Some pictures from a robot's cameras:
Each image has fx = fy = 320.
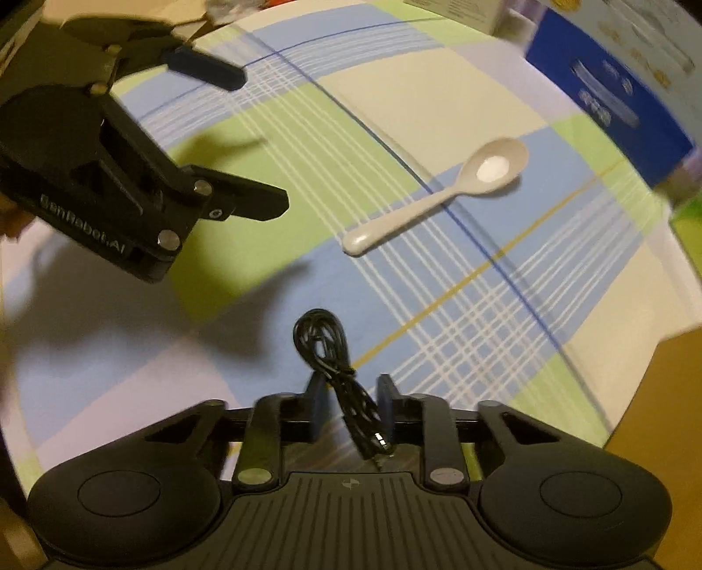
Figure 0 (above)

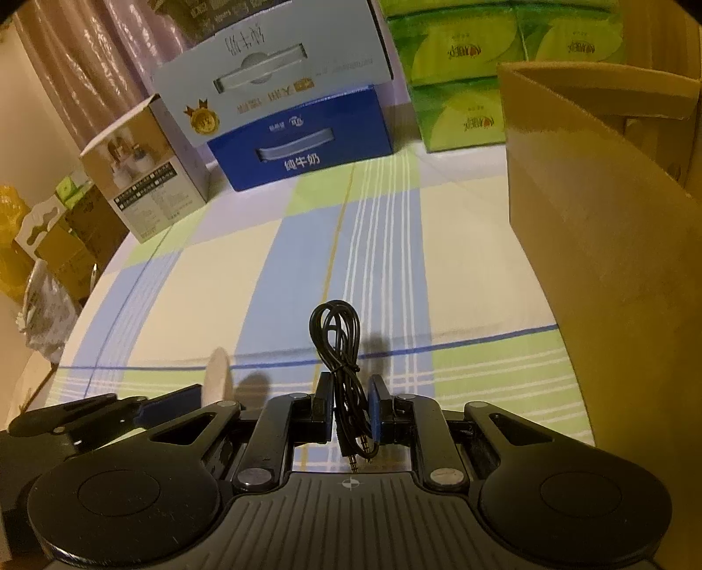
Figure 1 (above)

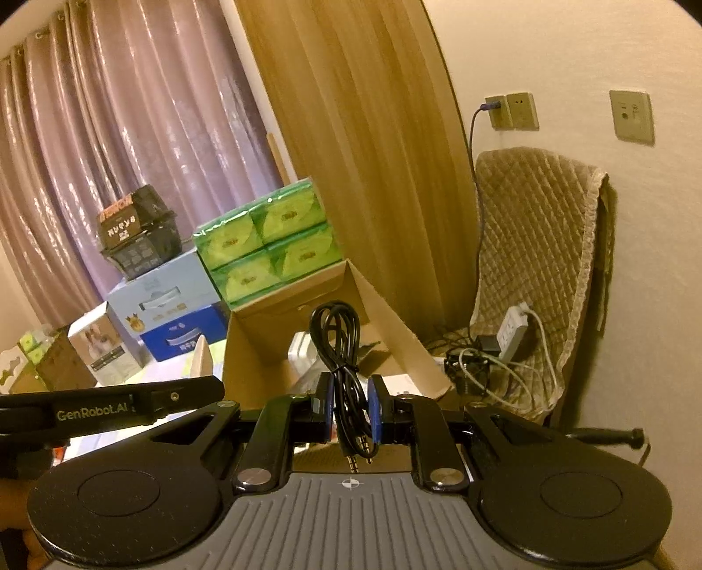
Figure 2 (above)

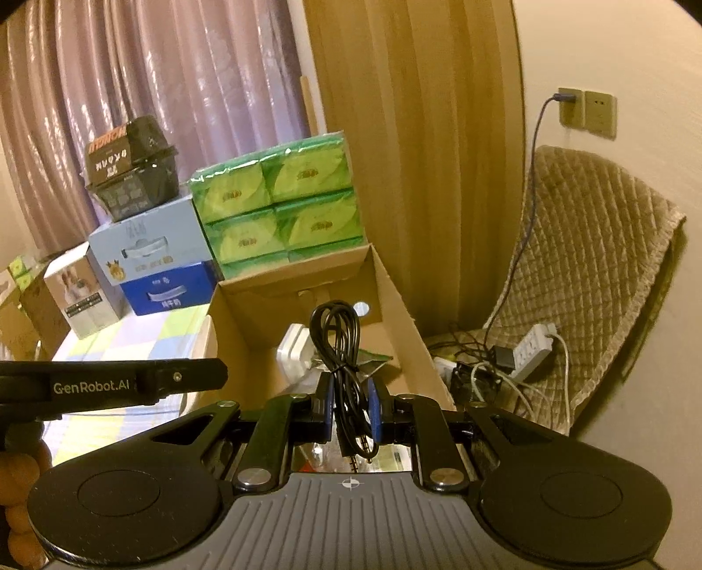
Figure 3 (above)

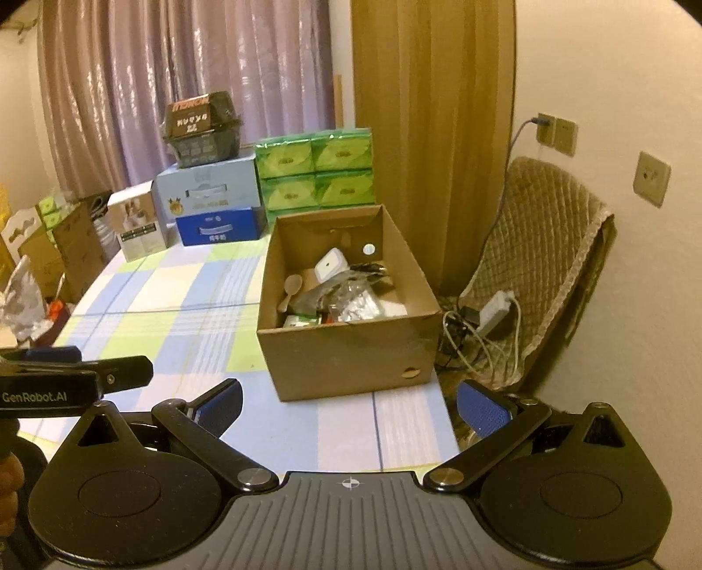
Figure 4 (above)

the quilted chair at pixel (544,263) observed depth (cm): 72.2
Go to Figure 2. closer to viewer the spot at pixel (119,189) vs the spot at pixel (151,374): spot at pixel (151,374)
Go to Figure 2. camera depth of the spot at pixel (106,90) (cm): 106.7
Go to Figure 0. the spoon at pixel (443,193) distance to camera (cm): 19.9
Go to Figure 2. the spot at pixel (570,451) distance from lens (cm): 5.6
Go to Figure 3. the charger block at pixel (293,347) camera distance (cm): 38.9
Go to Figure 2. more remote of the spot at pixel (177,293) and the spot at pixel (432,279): spot at pixel (432,279)
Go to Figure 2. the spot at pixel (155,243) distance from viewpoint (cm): 60.2
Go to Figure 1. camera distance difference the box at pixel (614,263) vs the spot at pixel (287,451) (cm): 2.1
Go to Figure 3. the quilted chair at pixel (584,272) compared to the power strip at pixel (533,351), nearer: quilted chair
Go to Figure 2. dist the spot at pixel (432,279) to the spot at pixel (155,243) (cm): 78.9
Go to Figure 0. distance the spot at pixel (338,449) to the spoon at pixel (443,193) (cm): 16.5
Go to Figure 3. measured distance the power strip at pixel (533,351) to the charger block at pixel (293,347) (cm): 53.5
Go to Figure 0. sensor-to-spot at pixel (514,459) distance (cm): 5.8
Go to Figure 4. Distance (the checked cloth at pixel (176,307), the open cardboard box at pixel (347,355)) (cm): 42.6
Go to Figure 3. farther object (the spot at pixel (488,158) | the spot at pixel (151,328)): spot at pixel (488,158)
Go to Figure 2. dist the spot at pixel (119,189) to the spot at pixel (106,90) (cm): 57.7
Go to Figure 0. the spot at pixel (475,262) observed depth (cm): 18.8
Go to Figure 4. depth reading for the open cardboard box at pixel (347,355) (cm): 38.5
